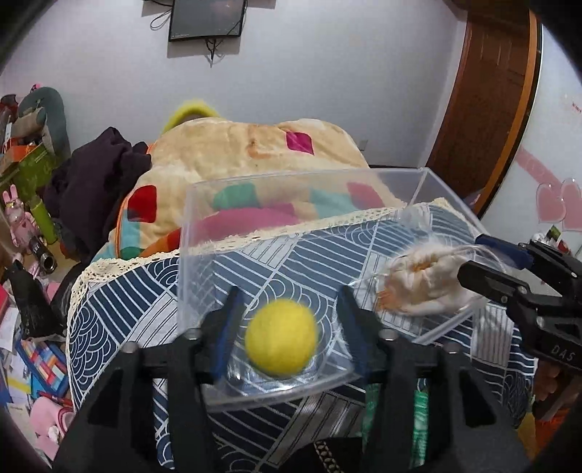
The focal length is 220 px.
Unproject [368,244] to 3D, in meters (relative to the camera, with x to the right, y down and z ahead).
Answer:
(0.084, 0.010, 0.236)

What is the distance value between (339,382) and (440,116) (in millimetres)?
2486

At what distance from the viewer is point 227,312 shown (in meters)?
0.094

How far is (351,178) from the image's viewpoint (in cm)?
21.0

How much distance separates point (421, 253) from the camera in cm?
16.0

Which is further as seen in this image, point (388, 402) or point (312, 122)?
point (312, 122)

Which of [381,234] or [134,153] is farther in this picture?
[134,153]

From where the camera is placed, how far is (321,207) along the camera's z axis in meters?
0.229

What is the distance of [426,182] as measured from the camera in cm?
22.7

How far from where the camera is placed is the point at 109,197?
1.265 feet

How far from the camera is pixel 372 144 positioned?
173.4cm

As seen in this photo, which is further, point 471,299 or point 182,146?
point 182,146

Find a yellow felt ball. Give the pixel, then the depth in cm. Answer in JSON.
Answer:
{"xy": [281, 337], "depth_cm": 11.2}

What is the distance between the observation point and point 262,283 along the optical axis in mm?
194

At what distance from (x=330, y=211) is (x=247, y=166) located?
365 millimetres

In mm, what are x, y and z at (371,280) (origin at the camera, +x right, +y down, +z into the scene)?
(77, 44, 202)

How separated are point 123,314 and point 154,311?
37 millimetres

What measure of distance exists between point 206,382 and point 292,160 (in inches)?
21.68
